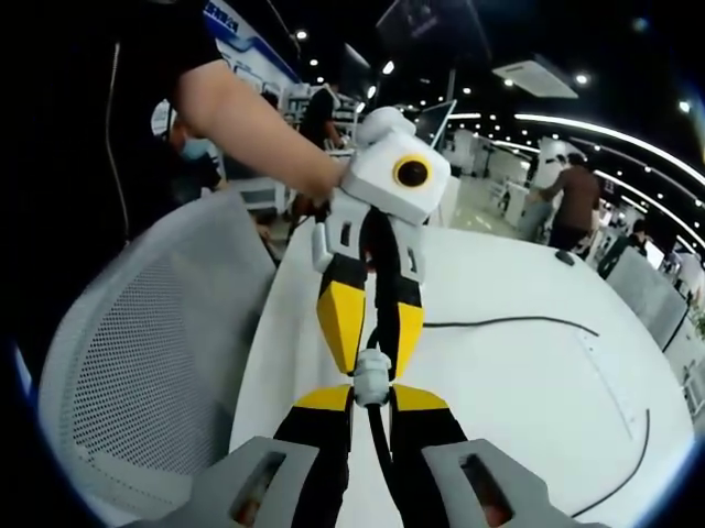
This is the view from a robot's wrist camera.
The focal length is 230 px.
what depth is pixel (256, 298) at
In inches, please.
13.0in
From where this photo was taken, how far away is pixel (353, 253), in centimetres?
15.0cm
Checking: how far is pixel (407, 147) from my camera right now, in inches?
5.7in
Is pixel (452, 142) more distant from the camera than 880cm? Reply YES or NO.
NO
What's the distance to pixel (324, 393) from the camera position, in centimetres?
9.2cm
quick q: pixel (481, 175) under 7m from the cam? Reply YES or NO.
YES
